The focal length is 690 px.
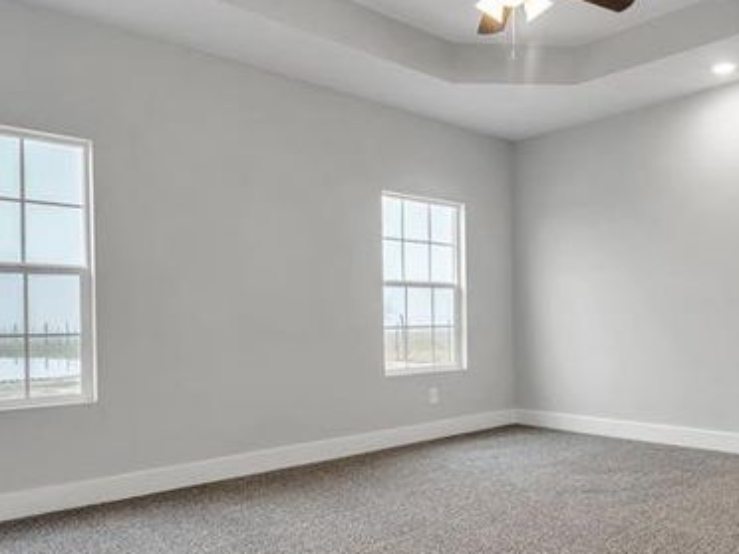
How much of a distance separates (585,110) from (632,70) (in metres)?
0.89

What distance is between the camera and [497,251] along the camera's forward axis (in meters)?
6.22

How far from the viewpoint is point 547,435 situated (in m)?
5.47

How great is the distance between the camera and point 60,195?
14.4 feet

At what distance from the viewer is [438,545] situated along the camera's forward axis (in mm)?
3012

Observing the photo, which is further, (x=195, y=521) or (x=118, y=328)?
(x=118, y=328)

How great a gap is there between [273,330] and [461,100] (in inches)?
85.8

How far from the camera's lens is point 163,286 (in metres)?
4.56

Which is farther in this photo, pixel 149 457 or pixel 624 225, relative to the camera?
pixel 624 225

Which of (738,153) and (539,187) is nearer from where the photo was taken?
(738,153)

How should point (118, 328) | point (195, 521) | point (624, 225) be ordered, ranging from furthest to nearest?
point (624, 225), point (118, 328), point (195, 521)

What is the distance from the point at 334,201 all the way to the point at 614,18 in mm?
2305

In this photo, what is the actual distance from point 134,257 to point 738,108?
404 centimetres

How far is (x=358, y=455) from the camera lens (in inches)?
202

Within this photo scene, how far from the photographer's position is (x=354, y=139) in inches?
212

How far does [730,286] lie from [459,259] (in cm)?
232

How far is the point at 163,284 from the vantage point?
180 inches

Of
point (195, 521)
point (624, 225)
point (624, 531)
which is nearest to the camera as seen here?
point (624, 531)

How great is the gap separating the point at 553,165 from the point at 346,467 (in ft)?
10.2

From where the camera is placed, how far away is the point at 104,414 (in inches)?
170

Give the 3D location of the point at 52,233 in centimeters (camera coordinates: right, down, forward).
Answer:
(-160, -21, 433)

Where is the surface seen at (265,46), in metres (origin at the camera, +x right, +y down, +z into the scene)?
(-0.53, -1.37, 4.56)

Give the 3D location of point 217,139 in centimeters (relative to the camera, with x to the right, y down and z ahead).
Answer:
(-85, -84, 479)
